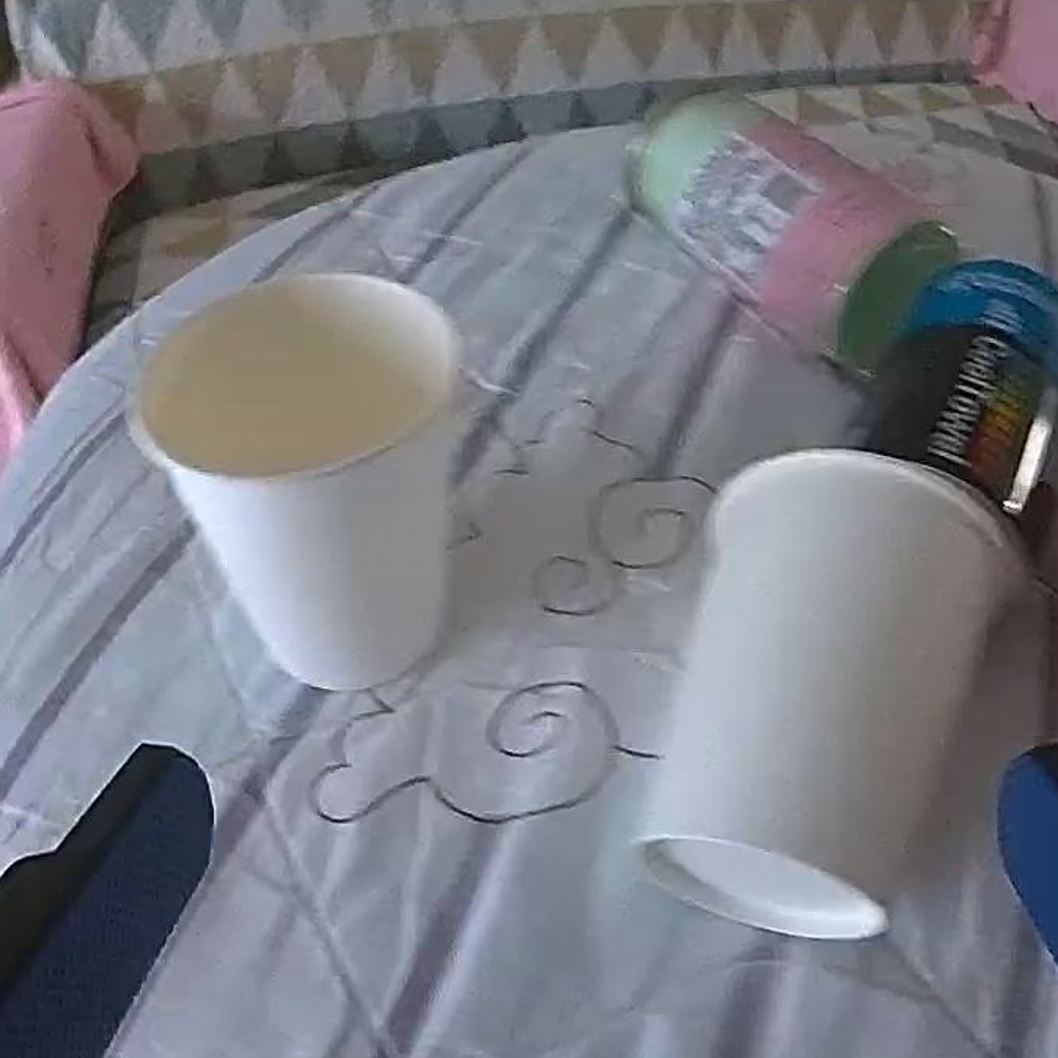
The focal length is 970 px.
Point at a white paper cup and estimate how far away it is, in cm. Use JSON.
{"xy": [291, 409], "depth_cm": 20.9}
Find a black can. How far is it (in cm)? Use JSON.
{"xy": [973, 395], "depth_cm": 23.2}
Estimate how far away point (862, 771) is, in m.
0.170
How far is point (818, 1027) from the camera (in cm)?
17.4
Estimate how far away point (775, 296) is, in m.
0.317
